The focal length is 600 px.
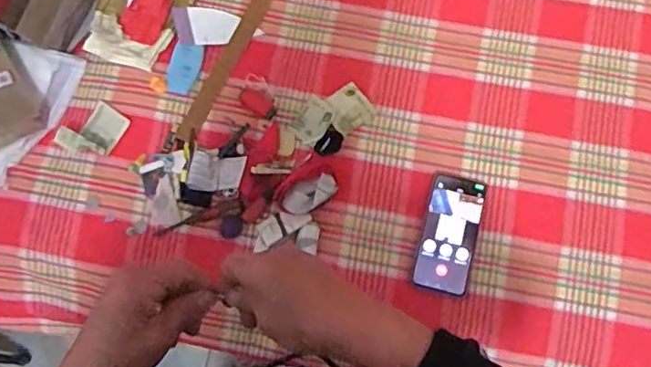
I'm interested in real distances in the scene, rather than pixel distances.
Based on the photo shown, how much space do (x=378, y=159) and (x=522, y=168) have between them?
8.08 inches

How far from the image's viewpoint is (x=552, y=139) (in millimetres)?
856

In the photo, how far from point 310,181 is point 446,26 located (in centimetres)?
32.6

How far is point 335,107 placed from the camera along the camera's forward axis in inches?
34.38

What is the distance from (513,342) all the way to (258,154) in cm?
43.4

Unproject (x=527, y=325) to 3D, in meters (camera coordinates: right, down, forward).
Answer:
(0.271, 0.190, 0.796)

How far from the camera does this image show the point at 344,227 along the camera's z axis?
32.80 inches

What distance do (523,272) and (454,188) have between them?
146mm

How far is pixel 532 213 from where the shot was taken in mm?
824

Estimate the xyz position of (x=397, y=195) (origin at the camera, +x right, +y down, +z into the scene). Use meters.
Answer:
(0.101, 0.017, 0.839)

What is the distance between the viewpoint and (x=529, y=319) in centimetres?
79.5

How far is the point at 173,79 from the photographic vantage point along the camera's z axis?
887 mm

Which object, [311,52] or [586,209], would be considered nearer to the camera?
[586,209]

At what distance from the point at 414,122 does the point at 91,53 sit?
48.8 centimetres

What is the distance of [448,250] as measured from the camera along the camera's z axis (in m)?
0.813

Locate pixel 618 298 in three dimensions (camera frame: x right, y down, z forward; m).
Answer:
(0.394, 0.155, 0.796)

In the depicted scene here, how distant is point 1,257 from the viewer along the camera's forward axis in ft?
2.821

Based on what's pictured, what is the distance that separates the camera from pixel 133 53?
89.6 centimetres

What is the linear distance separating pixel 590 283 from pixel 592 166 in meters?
0.164
